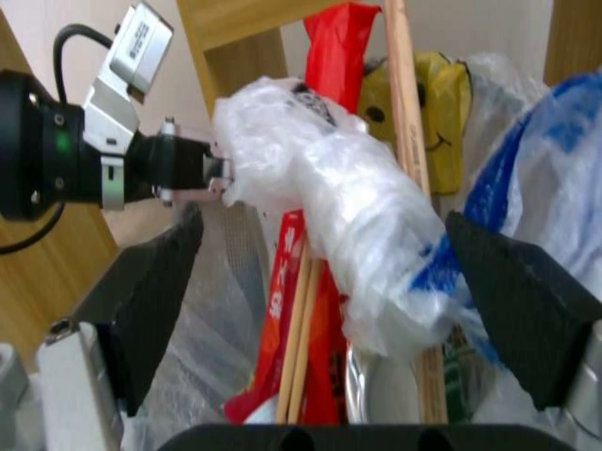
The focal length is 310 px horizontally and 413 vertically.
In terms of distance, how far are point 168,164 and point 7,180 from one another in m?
0.071

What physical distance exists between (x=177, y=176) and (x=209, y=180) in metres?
0.026

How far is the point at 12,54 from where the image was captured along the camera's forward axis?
77.1 cm

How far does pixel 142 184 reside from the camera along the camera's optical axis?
0.178 metres

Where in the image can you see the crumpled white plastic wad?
(333, 206)

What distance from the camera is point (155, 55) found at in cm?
18.5

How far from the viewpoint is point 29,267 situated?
79.2cm

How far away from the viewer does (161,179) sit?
0.564 feet

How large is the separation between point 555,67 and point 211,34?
0.677 meters

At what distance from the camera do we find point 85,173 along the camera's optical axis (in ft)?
0.532

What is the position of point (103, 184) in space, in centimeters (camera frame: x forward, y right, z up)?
(16.5, -10.9, 1.6)

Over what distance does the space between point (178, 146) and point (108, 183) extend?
4.0 cm

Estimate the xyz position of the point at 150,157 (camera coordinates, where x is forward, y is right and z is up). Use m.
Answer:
(0.171, -0.086, 0.028)

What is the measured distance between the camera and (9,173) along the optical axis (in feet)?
0.465

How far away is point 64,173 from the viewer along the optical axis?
15.7 centimetres
